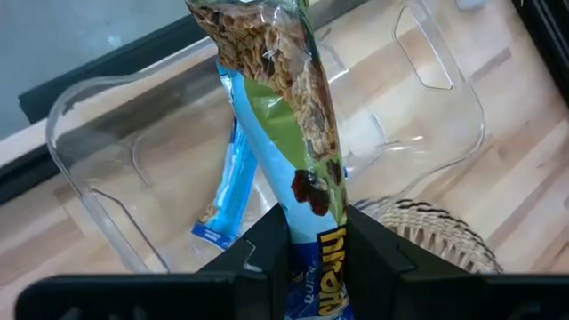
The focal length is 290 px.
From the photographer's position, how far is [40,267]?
21.9 cm

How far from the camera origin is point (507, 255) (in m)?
0.35

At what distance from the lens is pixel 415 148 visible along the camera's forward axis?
323 millimetres

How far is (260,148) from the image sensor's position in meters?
0.09

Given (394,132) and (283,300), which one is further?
(394,132)

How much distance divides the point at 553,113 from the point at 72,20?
1.845ft

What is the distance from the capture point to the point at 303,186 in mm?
83

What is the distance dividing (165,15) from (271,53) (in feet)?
0.74

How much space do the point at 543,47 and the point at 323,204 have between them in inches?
18.83

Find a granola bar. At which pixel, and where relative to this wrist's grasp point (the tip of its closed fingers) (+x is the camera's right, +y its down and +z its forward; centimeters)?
(284, 106), offset (-1.1, -3.5, -2.9)

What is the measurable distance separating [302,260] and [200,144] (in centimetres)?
19.4

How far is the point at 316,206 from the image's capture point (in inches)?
3.28

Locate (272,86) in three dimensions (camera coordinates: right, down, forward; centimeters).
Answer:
(-0.4, -2.1, 8.0)

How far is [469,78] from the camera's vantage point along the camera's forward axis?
351mm

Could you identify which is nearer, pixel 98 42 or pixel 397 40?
pixel 98 42

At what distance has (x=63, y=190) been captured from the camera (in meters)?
0.23

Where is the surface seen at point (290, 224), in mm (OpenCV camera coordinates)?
(1, 19, 86)

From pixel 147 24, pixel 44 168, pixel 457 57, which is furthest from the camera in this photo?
pixel 457 57
